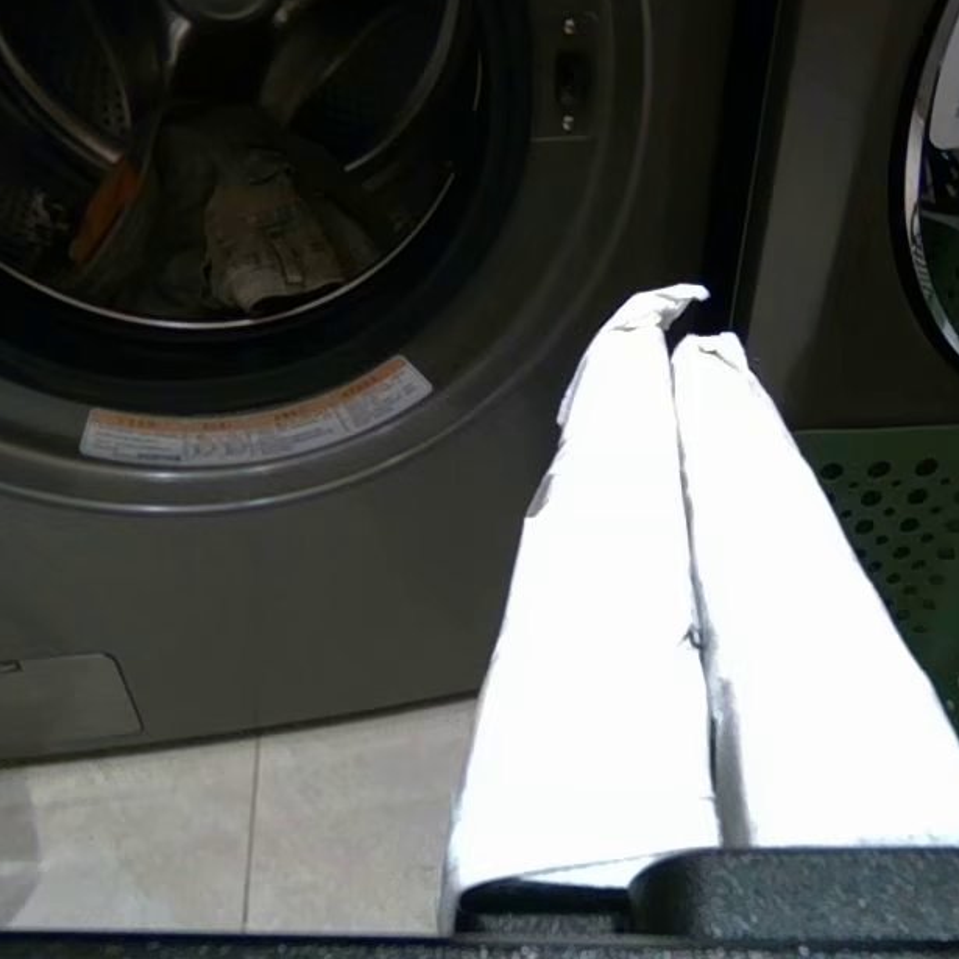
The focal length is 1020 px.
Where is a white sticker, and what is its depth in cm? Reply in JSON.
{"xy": [169, 442], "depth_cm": 71.2}
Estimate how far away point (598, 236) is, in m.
0.673
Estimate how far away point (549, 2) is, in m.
0.599
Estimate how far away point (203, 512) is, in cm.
72.0
